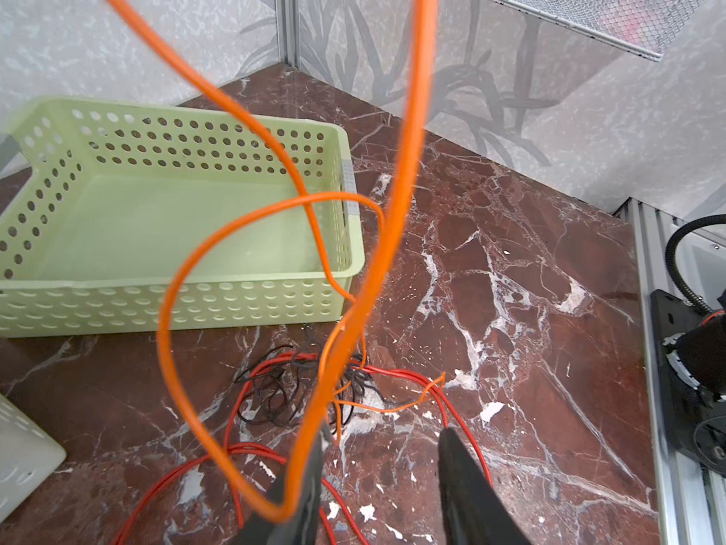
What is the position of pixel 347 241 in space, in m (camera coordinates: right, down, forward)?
(-0.013, -0.026, 0.274)

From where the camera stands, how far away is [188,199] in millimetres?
366

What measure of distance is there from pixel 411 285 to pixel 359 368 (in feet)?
0.358

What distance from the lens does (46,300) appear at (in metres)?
0.219

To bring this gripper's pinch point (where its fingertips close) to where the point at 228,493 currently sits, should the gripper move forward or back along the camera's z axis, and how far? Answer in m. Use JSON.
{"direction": "forward", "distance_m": 0.125}

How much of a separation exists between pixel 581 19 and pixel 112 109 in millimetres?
526

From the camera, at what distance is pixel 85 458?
0.222 m

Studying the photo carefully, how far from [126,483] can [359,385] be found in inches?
6.73

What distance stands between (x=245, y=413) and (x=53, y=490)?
117 mm

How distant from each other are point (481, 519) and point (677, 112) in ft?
2.088

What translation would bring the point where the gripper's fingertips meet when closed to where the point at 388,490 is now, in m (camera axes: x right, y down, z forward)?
(0.015, 0.103, 0.136)

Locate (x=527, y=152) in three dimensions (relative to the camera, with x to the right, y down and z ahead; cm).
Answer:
(31.4, -21.4, 56.3)

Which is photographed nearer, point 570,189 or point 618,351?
point 618,351

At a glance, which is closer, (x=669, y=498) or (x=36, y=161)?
(x=669, y=498)

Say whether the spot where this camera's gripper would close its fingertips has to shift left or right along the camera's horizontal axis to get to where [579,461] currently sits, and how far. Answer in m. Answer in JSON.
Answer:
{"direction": "right", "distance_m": 0.186}

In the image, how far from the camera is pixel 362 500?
225 mm

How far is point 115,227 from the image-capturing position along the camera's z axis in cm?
33.0

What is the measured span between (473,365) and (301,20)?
694mm

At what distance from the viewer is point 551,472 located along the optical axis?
0.251 metres

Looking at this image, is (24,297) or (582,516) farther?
(582,516)

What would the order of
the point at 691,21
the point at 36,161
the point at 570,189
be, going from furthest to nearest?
the point at 570,189 → the point at 691,21 → the point at 36,161

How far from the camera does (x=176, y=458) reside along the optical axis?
228 millimetres

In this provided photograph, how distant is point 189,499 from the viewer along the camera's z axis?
0.706 feet

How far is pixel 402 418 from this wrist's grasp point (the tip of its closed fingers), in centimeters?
18.2

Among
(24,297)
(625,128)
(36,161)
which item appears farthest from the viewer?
(625,128)

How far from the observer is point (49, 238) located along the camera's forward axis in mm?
305

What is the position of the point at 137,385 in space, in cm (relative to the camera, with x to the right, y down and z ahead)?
(-17.7, 8.3, 25.2)
